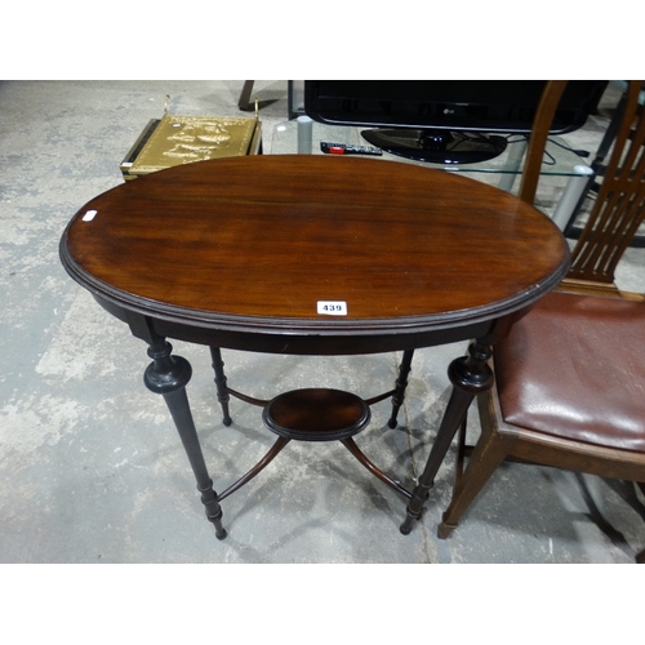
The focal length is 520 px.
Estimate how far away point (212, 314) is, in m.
0.724
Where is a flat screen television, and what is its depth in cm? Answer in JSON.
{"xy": [444, 114], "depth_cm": 162.1}
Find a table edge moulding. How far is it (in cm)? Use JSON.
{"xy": [311, 275], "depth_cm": 79.0}
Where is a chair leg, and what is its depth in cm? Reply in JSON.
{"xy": [472, 480], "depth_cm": 103.1}
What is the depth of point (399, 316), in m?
0.731
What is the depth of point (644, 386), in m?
0.946
